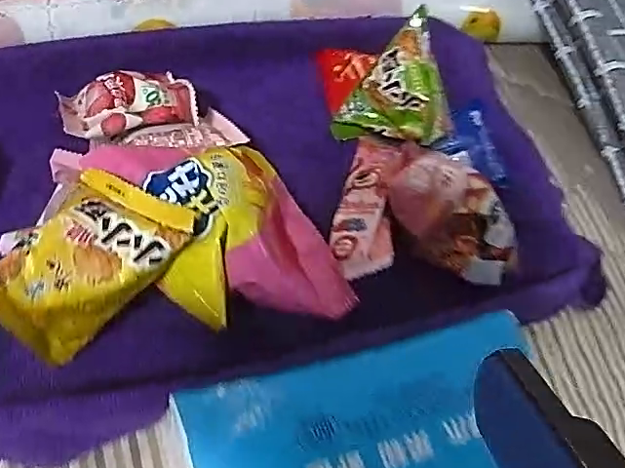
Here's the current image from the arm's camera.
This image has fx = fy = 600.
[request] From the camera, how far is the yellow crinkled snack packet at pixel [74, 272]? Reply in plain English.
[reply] 218 mm from the camera.
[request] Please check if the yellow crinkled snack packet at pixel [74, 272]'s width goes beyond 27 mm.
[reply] yes
